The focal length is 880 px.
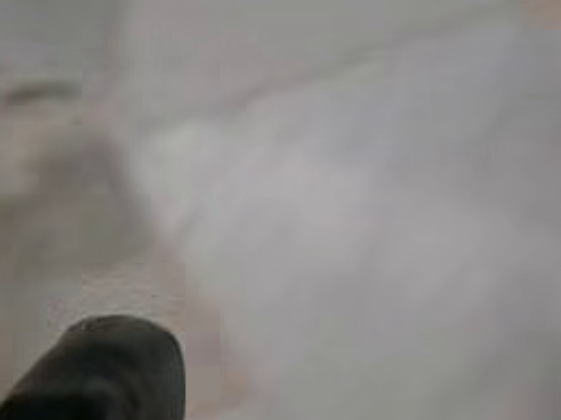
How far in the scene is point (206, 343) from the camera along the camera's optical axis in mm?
679

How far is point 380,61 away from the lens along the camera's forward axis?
0.67m

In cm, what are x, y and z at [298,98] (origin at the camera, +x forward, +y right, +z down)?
(68.6, 1.5, -8.5)

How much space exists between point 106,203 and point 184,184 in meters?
0.07

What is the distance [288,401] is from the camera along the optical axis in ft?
2.14

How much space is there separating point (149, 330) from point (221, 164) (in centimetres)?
60.2

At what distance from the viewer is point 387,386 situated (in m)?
0.63

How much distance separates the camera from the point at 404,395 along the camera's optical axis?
2.049 feet

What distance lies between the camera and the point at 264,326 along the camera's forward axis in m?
0.66

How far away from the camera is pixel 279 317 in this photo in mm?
661

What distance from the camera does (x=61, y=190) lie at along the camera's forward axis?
0.76 meters

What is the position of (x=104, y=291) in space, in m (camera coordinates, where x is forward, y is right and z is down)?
(0.723, -0.142, 0.068)

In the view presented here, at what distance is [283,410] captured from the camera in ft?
2.14

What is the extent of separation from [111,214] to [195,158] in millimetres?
88

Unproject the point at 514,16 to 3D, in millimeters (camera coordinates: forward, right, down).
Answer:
(646, 173, -143)
